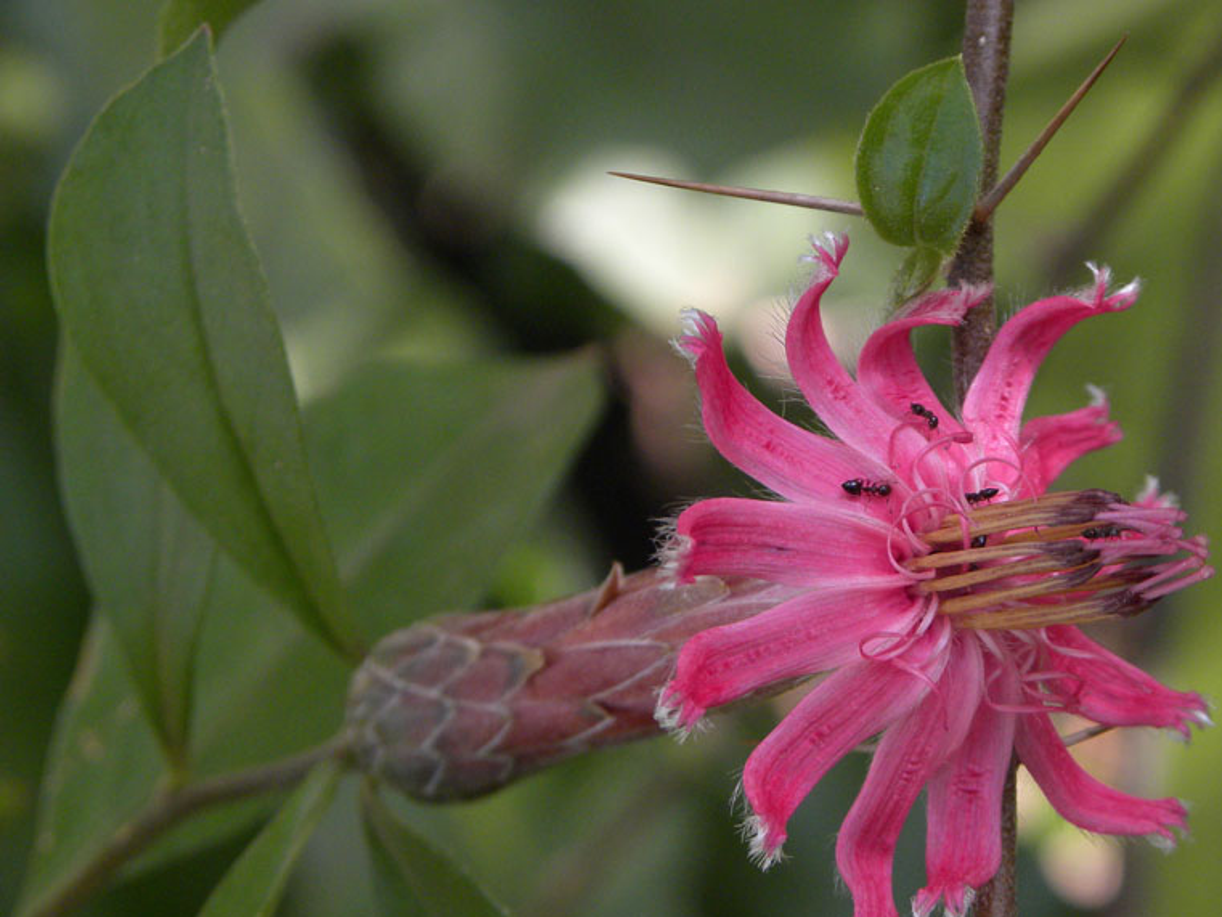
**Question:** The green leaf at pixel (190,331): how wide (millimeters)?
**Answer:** 13 millimeters

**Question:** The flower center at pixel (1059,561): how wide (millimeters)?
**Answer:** 8 millimeters

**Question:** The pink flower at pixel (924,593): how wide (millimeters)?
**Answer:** 44 millimeters

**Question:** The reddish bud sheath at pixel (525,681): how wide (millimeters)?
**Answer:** 11 millimeters

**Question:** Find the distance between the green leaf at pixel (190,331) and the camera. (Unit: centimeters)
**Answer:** 14.7 centimeters

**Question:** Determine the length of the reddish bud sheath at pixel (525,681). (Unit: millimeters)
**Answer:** 31 millimeters

